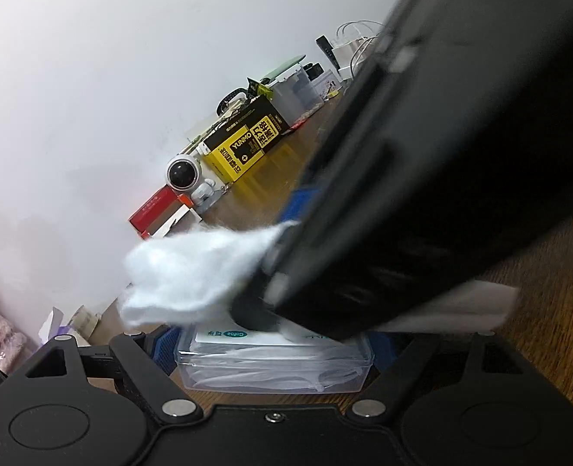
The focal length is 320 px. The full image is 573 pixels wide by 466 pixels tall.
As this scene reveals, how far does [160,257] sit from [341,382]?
91 mm

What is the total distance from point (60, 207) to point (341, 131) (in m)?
0.696

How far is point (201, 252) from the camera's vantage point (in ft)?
0.369

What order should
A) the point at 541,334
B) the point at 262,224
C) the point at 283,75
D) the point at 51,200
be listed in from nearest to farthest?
the point at 541,334
the point at 262,224
the point at 51,200
the point at 283,75

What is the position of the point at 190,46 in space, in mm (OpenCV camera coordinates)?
(-235, -464, 680)

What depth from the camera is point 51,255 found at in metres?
0.571

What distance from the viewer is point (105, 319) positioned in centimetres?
55.9

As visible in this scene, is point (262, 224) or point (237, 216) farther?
point (237, 216)

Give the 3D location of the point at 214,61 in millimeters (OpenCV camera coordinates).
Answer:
(-178, -433, 718)

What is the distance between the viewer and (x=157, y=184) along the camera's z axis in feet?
2.246

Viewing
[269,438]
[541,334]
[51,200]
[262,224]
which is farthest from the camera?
[51,200]

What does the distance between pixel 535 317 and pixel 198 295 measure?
141 millimetres

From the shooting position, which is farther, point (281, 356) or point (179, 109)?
point (179, 109)

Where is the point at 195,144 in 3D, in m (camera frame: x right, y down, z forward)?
(-0.203, -0.200, 0.687)

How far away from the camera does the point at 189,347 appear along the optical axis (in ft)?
0.411

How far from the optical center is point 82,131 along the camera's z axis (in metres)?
0.586

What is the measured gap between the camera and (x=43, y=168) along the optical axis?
547 mm

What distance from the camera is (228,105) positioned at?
729mm

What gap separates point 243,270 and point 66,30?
2.663 feet

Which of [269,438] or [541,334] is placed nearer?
[269,438]

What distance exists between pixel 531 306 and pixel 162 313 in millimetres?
157

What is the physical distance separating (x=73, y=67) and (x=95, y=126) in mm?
163

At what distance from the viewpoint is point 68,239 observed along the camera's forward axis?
1.936 ft
